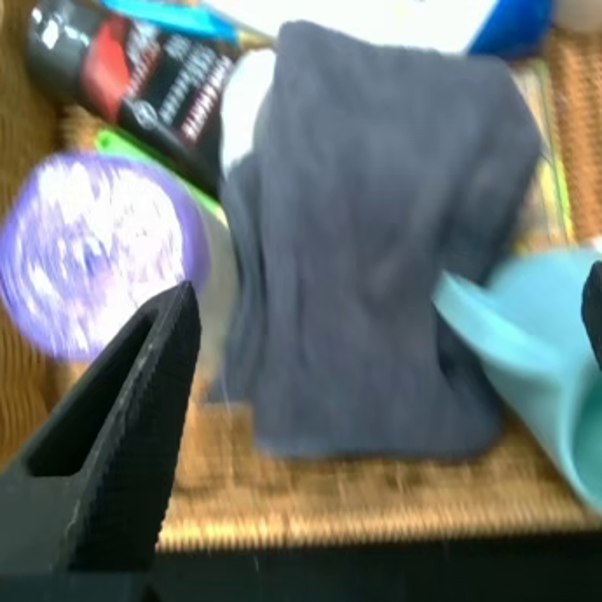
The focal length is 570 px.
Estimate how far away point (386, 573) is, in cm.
26.2
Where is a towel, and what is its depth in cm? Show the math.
Position in the image: (365, 262)
Opposite edges: (334, 455), (394, 48)
Size in pixels = √((394 − 334)² + (455 − 48)²) = 411 px
True size ≈ 16.4 cm
Depth = focal length × true size ÷ size in pixels = 570 × 16.4 ÷ 411 = 22.7 cm
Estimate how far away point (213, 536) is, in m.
0.202
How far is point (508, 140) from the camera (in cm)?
21.0
